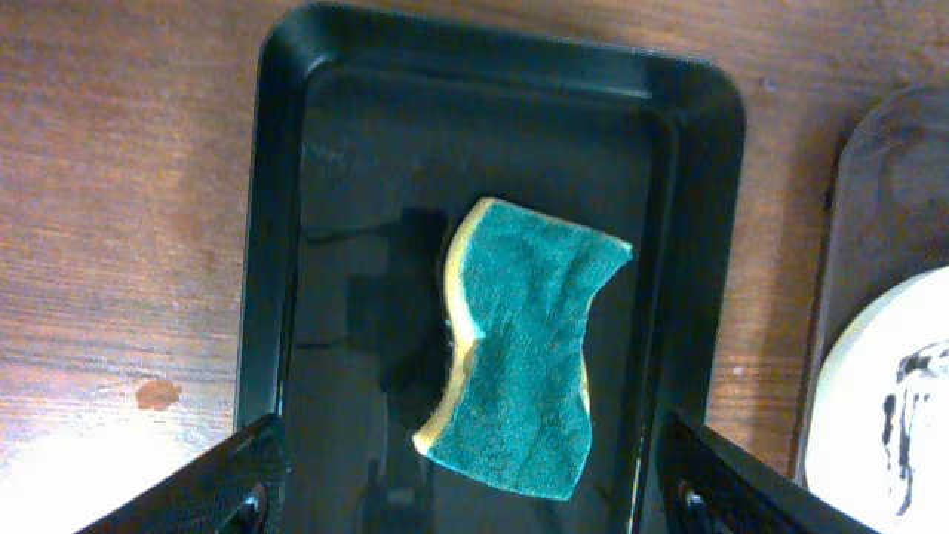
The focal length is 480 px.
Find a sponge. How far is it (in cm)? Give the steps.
Position in the image: (506, 432)
Opposite edges: (488, 484), (547, 216)
Span in the image = √((547 - 488)² + (484 - 216)²) = 274 px
Physical span ≈ 11.2 cm
Depth = focal length × physical span / span in the image = 480 × 11.2 / 274 = 19.6 cm
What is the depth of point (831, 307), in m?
0.25
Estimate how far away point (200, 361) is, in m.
0.22
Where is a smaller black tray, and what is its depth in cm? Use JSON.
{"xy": [423, 113], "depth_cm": 21.7}
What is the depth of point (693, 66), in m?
0.19
